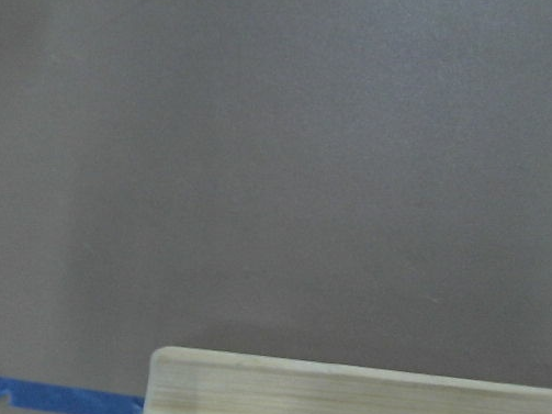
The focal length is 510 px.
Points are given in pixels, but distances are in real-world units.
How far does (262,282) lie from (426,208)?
0.074 metres

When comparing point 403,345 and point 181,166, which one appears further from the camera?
point 181,166

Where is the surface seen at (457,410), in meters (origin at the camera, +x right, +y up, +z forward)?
(0.064, -0.072, 0.174)

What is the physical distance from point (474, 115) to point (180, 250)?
137 millimetres

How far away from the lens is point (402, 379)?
0.178 meters

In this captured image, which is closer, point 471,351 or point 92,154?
point 471,351

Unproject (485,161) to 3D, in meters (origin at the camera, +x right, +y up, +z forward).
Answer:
(0.088, 0.019, 0.211)

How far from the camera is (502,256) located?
0.663 feet

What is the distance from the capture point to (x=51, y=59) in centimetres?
23.2

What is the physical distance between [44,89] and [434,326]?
0.194 metres

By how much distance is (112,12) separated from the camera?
0.236 metres

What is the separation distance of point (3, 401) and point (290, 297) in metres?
0.119

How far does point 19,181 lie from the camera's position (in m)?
0.220

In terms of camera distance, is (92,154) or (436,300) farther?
(92,154)

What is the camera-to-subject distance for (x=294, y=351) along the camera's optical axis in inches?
7.79

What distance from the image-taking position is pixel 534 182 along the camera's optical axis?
0.208 m

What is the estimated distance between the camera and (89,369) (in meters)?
0.201

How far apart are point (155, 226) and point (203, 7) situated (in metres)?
0.102

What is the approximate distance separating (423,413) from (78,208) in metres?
0.158

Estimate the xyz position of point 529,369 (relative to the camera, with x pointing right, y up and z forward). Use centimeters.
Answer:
(9.9, -6.3, 19.2)

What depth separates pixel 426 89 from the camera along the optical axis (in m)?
0.220
